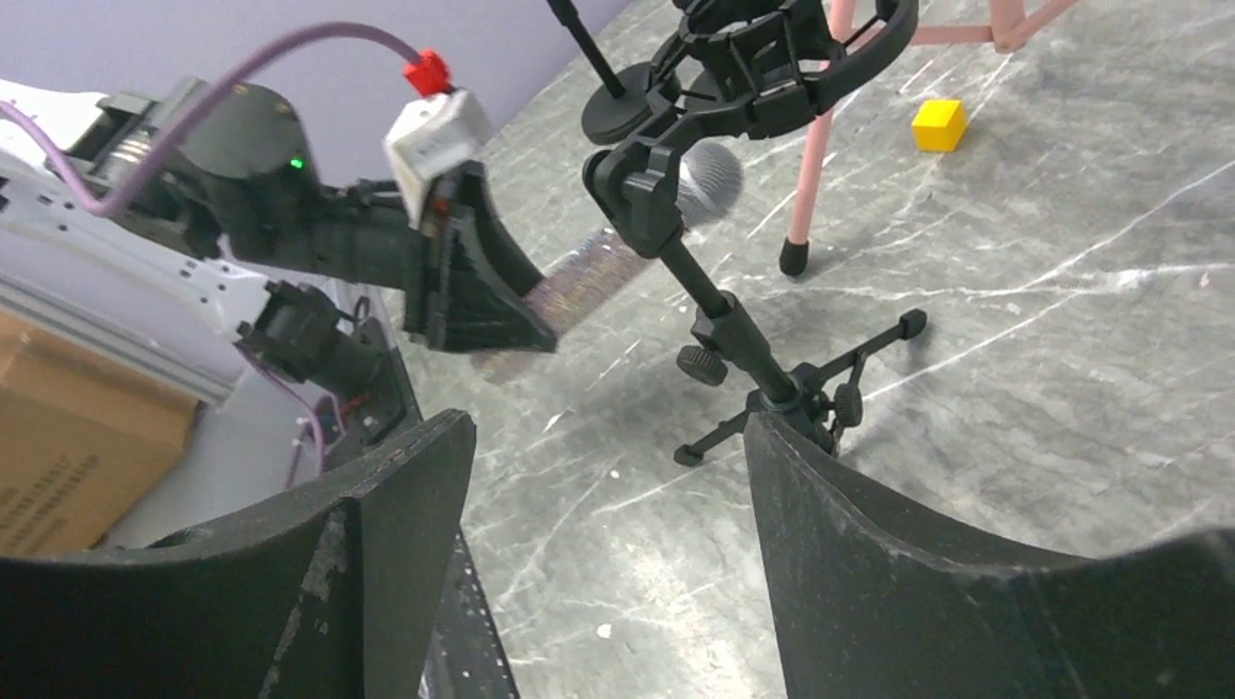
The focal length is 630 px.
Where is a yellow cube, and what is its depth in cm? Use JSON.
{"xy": [941, 124], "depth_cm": 43.2}
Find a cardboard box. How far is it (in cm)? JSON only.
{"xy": [96, 425], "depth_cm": 80.6}
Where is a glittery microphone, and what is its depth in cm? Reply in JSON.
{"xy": [602, 265], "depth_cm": 41.0}
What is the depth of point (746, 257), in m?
0.502
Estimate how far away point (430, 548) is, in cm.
12.2
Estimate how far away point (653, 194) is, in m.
0.196
